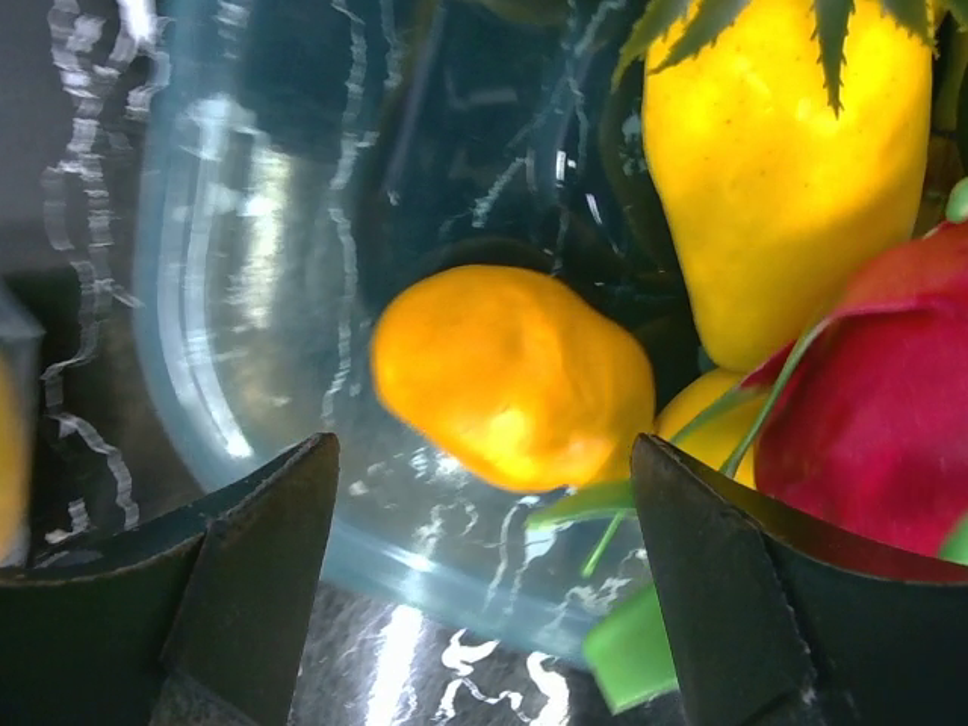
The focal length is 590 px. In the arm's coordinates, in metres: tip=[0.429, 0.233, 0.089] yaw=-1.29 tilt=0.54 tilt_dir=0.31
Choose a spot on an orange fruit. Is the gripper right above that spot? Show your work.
Orange fruit: at (507, 374)
Spot straight below the gripper: (484, 417)
Error right in the picture: about 0.007 m
Error up in the picture: about 0.013 m
Picture right, in the arm's axes = (cos(yaw), sin(yaw)) = (cos(-1.29), sin(-1.29)) = (0.277, -0.961)
Picture up, in the arm's axes = (-sin(yaw), cos(yaw)) = (0.961, 0.277)
Move = error right * picture right + error up * picture up = 0.007 * (0.277, -0.961) + 0.013 * (0.961, 0.277) = (0.014, -0.003) m
Target = tip + move = (0.429, 0.233) + (0.014, -0.003) = (0.443, 0.230) m
Length of the move = sqrt(0.014^2 + (-0.003)^2) = 0.014 m
Lined up (within 0.02 m)? 0.014 < 0.02, so yes
